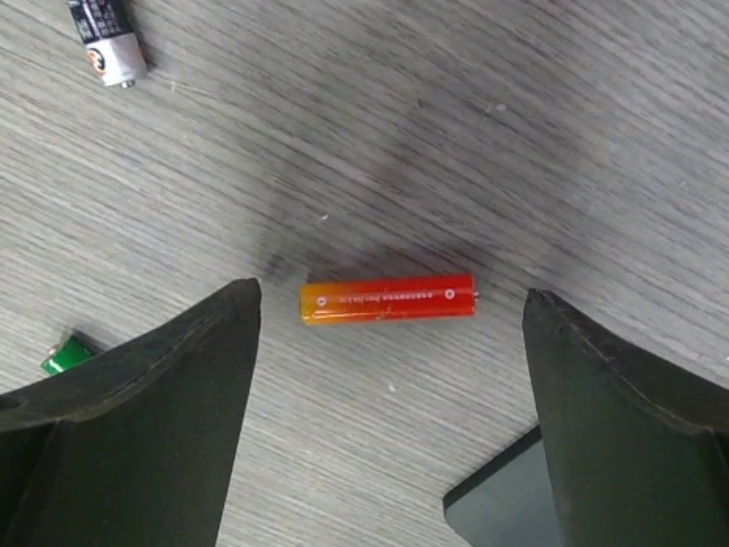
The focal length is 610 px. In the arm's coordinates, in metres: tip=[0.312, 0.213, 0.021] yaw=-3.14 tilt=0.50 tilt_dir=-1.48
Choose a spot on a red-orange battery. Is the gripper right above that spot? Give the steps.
Red-orange battery: at (435, 296)
Going straight down, the gripper lands at: (389, 295)
Error right in the picture ~ 0.011 m
Error up in the picture ~ 0.002 m
Picture right, in the arm's axes = (cos(yaw), sin(yaw)) = (cos(-3.14), sin(-3.14)) = (-1.000, -0.002)
Picture up, in the arm's axes = (-sin(yaw), cos(yaw)) = (0.002, -1.000)
Move = error right * picture right + error up * picture up = 0.011 * (-1.000, -0.002) + 0.002 * (0.002, -1.000) = (-0.011, -0.002) m
Target = tip + move = (0.312, 0.213) + (-0.011, -0.002) = (0.301, 0.211) m
Distance to move = sqrt((-0.011)**2 + (-0.002)**2) = 0.011 m
Lined up (within 0.02 m)? 0.011 < 0.02, so yes
